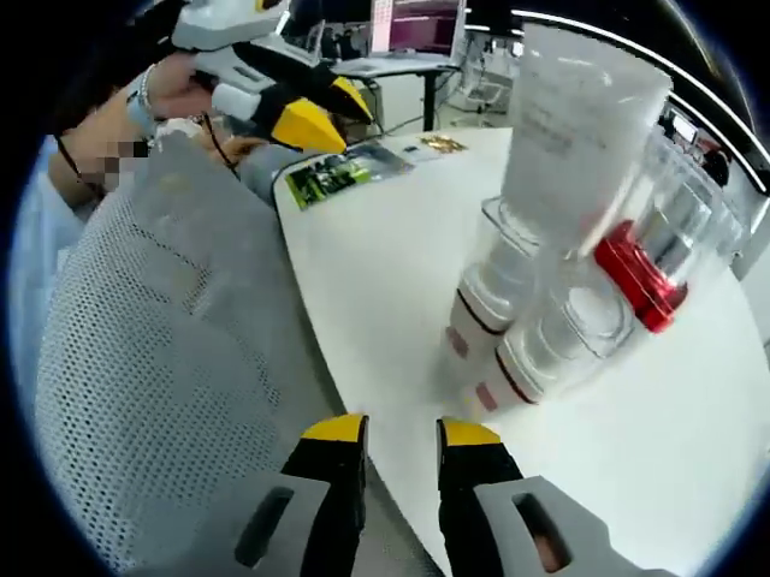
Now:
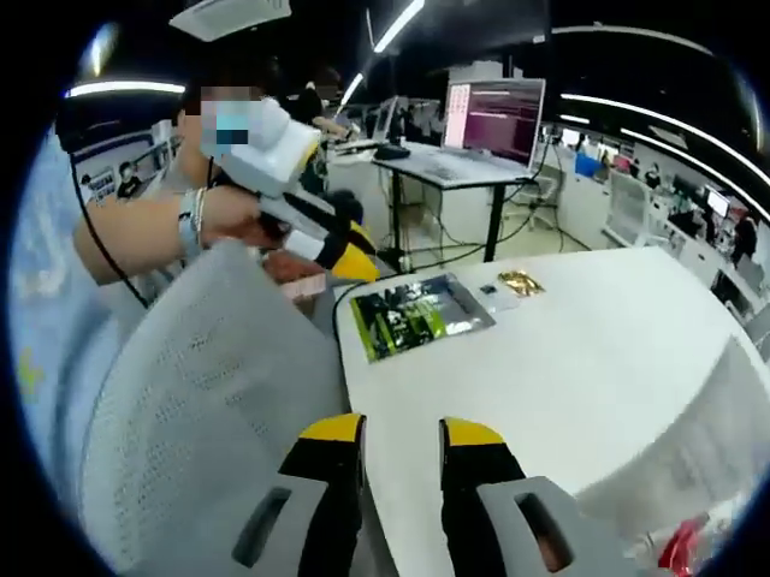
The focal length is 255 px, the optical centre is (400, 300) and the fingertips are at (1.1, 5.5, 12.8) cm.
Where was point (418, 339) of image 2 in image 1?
[344, 186]
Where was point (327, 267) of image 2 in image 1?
[267, 129]
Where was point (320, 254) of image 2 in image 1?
[256, 111]
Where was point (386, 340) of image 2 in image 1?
[316, 192]
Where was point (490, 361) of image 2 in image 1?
[409, 194]
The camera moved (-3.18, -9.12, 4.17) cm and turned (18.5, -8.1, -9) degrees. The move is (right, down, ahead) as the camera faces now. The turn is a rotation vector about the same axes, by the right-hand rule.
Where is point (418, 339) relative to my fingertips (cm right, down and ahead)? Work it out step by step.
Same point in image 1: (344, 186)
Lens distortion: too large to triangulate
Estimated depth: about 28.5 cm
Right of the camera = (x - centre x) * depth / focal length = (418 - 400) * 28.5 / 255 = 2.0 cm
Down from the camera = (y - centre y) * depth / focal length = (339 - 300) * 28.5 / 255 = 4.4 cm
Offset = (right, down, depth) - fingertips = (2.0, 4.4, 28.5) - (1.1, 5.5, 12.8) = (0.9, -1.1, 15.7) cm
Between the fingers? no
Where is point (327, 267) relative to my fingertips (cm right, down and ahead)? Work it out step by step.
Same point in image 1: (267, 129)
Lens distortion: too large to triangulate
Estimated depth: about 22.8 cm
Right of the camera: about -6.8 cm
Down from the camera: about -3.1 cm
Offset = (right, down, depth) - fingertips = (-6.8, -3.1, 22.8) - (1.1, 5.5, 12.8) = (-7.9, -8.6, 10.0) cm
Between the fingers? no
